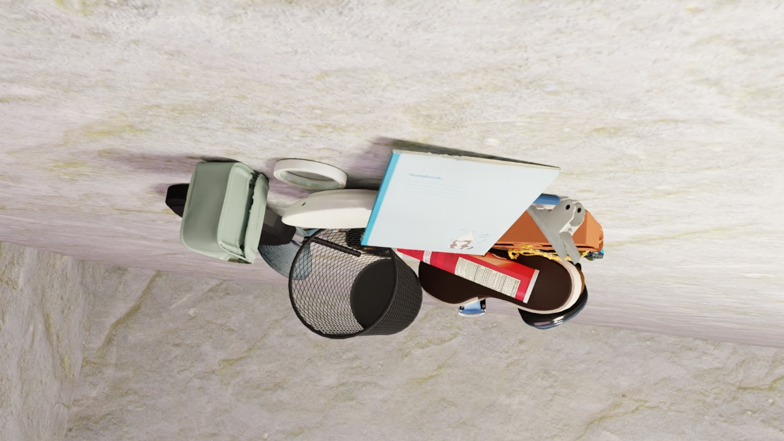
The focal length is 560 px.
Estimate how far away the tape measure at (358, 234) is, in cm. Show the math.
Edges: (345, 233), (390, 249)
True span across the view ≈ 8.8 cm
Span in pixels = sqrt((390 - 345)^2 + (249 - 233)^2) = 48 px
Depth = focal length * true span / span in pixels = 560 * 8.8 / 48 = 102.7 cm
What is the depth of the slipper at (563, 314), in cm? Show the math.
Edges: (524, 322), (583, 275)
True span across the view ≈ 13.3 cm
Span in pixels = sqrt((583 - 524)^2 + (322 - 275)^2) = 75 px
Depth = focal length * true span / span in pixels = 560 * 13.3 / 75 = 99.3 cm
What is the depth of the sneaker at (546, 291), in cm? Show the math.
Edges: (420, 284), (584, 284)
True span across the view ≈ 27.7 cm
Span in pixels = 584 - 420 = 164 px
Depth = focal length * true span / span in pixels = 560 * 27.7 / 164 = 94.6 cm
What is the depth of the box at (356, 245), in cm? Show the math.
Edges: (336, 229), (394, 254)
True span across the view ≈ 13.2 cm
Span in pixels = sqrt((394 - 336)^2 + (254 - 229)^2) = 63 px
Depth = focal length * true span / span in pixels = 560 * 13.2 / 63 = 117.3 cm
